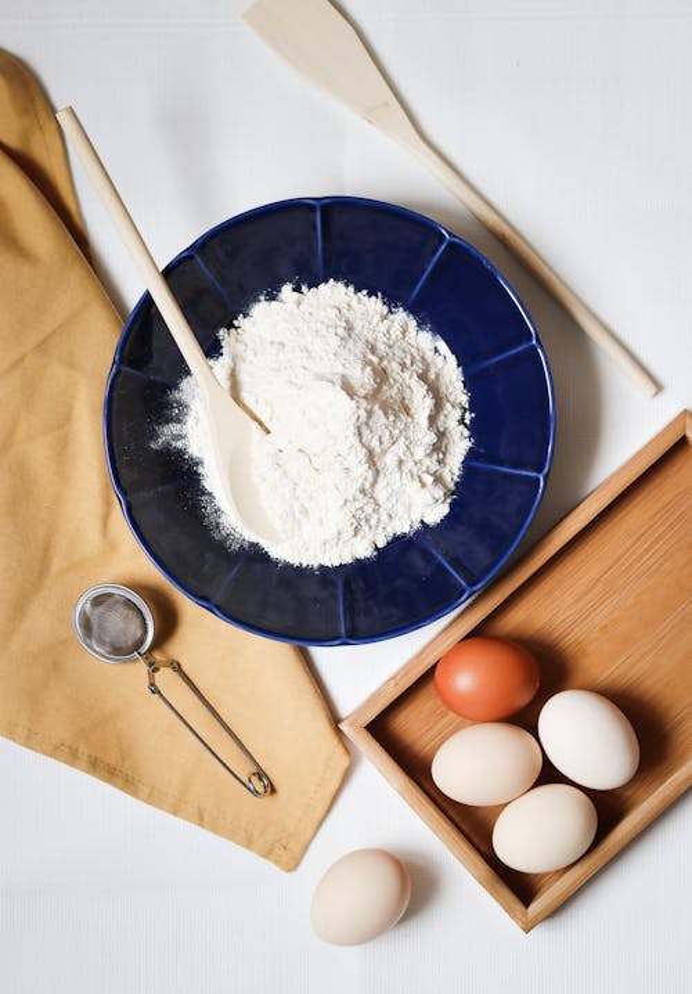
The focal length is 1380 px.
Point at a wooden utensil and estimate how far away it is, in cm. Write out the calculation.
Location: (213, 393)
Edges: (68, 107), (276, 539)
Size in pixels = √((276 - 68)² + (539 - 107)²) = 479 px
Real size ≈ 23.8 cm
Depth = focal length × real size / size in pixels = 1380 × 23.8 / 479 = 68.6 cm
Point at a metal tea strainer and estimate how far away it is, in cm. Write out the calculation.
Location: (130, 641)
Edges: (86, 591), (266, 793)
Size in pixels = √((266 - 86)² + (793 - 591)²) = 271 px
Real size ≈ 14.6 cm
Depth = focal length × real size / size in pixels = 1380 × 14.6 / 271 = 74.3 cm
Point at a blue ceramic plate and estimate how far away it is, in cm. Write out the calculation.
Location: (436, 305)
Edges: (278, 637), (390, 205)
Size in pixels = √((390 - 278)² + (637 - 205)²) = 446 px
Real size ≈ 23.2 cm
Depth = focal length × real size / size in pixels = 1380 × 23.2 / 446 = 71.8 cm
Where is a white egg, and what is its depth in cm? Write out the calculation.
Location: (487, 763)
Edges: (431, 774), (541, 753)
Size in pixels = √((541 - 431)² + (774 - 753)²) = 112 px
Real size ≈ 5.8 cm
Depth = focal length × real size / size in pixels = 1380 × 5.8 / 112 = 71.5 cm
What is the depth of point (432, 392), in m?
0.711
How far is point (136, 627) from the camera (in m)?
0.748
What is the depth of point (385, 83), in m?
0.753
